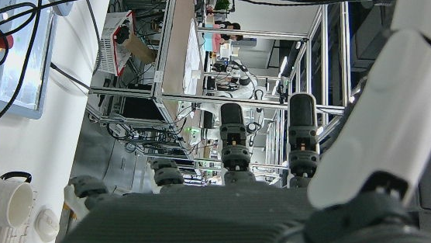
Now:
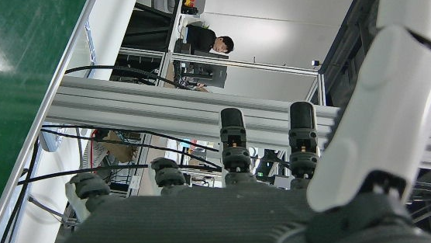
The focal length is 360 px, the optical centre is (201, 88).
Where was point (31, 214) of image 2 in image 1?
[55, 81]
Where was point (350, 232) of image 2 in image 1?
on the gripper
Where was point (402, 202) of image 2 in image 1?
on the gripper
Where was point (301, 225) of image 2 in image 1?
on the gripper
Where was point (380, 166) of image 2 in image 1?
on the gripper
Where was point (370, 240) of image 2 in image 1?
on the gripper
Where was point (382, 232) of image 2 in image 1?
on the gripper
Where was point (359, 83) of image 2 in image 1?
on the gripper
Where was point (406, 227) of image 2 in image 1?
on the gripper
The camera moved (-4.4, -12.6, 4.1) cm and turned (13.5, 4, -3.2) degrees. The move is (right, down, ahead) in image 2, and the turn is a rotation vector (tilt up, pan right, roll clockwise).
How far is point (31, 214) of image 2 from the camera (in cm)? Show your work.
Same point in image 1: (55, 81)
Lens distortion: small
Without the rotation = (55, 81) rotated by (-13.5, -4, 3.2) degrees = (19, 159)
Shift in y = 159 − 214 = -55 px
Pixels from centre = 159 − 88 = 71 px
Depth = (focal length × move down − pixels from centre × move ahead) / shift = (360 × (-12.6) − 71 × 4.1) / (-55) = (-4536 − 291.1) / (-55) = -4827.1 / (-55) = 87.8 cm
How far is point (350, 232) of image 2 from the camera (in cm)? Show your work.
Same point in image 1: it moves with the camera, so can't triangulate
Estimated depth ≈ 7.0 cm
